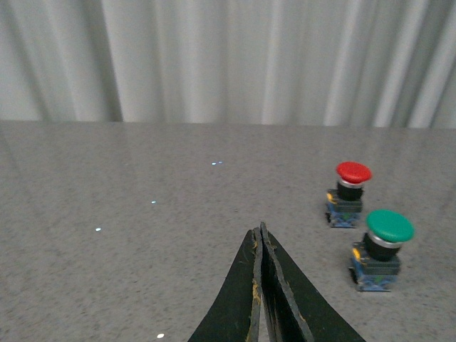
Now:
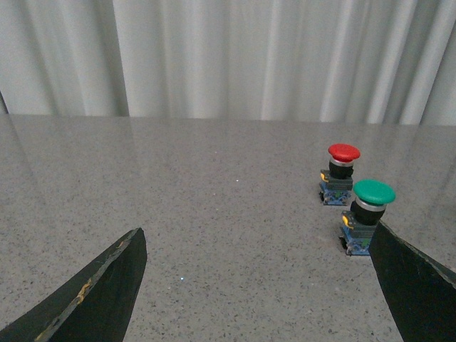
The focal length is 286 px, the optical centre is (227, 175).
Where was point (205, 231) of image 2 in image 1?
[202, 263]
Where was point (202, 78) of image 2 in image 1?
[199, 81]
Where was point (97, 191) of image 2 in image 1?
[86, 212]
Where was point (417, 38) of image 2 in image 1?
[429, 35]
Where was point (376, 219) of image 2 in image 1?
[391, 255]
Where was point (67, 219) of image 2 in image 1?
[51, 247]
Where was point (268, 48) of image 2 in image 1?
[269, 49]
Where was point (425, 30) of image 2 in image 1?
[438, 28]
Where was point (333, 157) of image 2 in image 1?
[342, 178]
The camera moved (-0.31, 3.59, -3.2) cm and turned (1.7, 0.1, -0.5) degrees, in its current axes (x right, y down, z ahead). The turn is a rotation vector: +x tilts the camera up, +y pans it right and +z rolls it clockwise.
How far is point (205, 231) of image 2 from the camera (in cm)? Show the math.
Match in image 1: (202, 263)
Lens distortion: small
Corrected for the turn = (202, 263) rotated by (-1.7, -0.1, 0.5) degrees = (200, 272)
Parallax in y = 272 - 231 = 41 px
Pixels from centre = 272 - 175 = 97 px
Depth = (focal length · move down - pixels from centre · move ahead) / parallax = (286 · 3.59 - 97 · (-3.2)) / 41 = (1026.74 - (-310.4)) / 41 = 1337.14 / 41 = 32.6 cm
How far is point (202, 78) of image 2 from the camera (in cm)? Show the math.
Match in image 1: (199, 81)
Lens distortion: small
Corrected for the turn = (199, 81) rotated by (-1.7, -0.1, 0.5) degrees = (200, 90)
Parallax in y = 90 - 78 = 12 px
Pixels from centre = 90 - 175 = -85 px
Depth = (focal length · move down - pixels from centre · move ahead) / parallax = (286 · 3.59 - (-85) · (-3.2)) / 12 = (1026.74 - 272) / 12 = 754.74 / 12 = 62.9 cm
